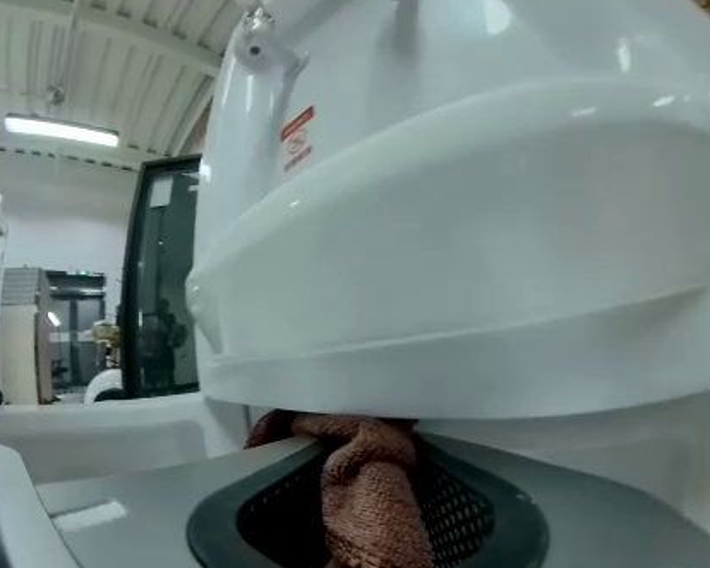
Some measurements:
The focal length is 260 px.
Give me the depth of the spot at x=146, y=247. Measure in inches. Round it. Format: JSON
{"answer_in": 25}

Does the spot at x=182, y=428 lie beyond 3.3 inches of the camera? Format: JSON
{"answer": true}

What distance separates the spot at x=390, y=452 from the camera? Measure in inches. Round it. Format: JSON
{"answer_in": 3}

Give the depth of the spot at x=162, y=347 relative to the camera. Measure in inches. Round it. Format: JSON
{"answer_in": 23}

